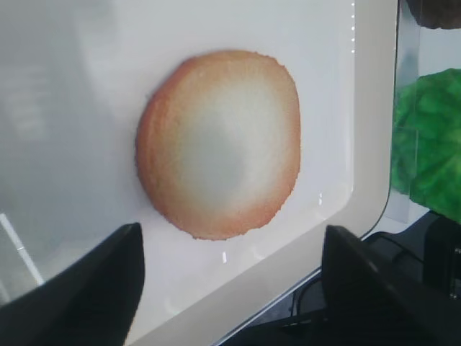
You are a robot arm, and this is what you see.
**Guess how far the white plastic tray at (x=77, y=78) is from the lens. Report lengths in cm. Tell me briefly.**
13.9 centimeters.

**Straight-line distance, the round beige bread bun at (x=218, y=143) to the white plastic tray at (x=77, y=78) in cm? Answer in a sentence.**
It comes to 6.6 centimeters.

